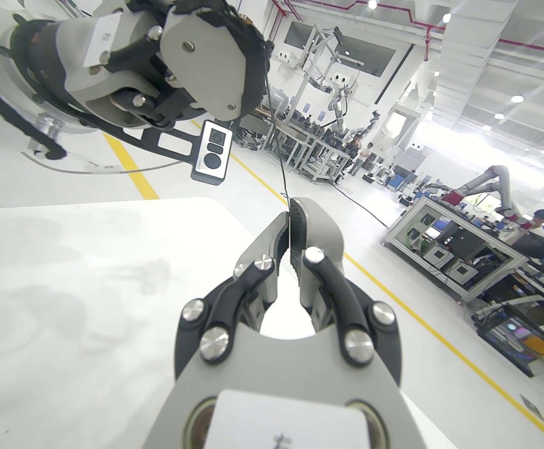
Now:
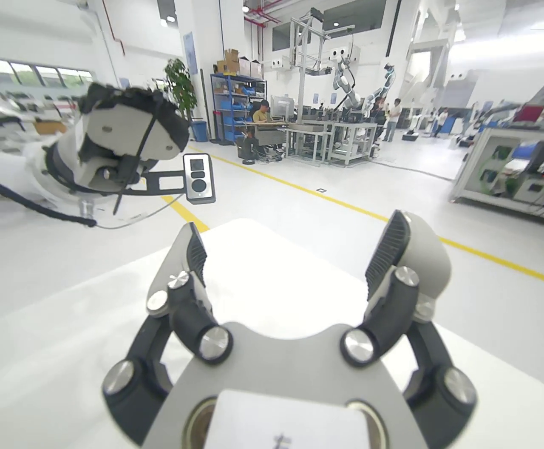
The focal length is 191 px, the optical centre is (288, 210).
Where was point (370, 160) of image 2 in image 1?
[333, 185]
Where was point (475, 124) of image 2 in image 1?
[415, 189]
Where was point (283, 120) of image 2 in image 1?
[271, 113]
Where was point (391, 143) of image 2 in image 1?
[353, 177]
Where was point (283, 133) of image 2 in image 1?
[267, 125]
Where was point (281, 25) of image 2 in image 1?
[301, 24]
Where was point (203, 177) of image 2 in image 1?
[220, 154]
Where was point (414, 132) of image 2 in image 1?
[372, 176]
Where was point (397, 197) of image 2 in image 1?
[344, 225]
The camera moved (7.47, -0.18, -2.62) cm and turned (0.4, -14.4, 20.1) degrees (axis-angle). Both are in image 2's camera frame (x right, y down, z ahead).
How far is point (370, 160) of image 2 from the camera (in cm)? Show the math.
Match in image 1: (333, 185)
Lens distortion: small
Without the rotation = (333, 185) rotated by (-0.4, 14.4, -20.1) degrees = (374, 160)
Parallax in x = 374 − 370 = 4 px, too small to triangulate
Estimated depth ≈ 431.8 cm
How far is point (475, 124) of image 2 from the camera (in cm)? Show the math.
Match in image 1: (415, 189)
Lens distortion: small
Without the rotation = (415, 189) rotated by (-0.4, 14.4, -20.1) degrees = (479, 124)
Parallax in x = 479 − 475 = 4 px, too small to triangulate
Estimated depth ≈ 487.0 cm
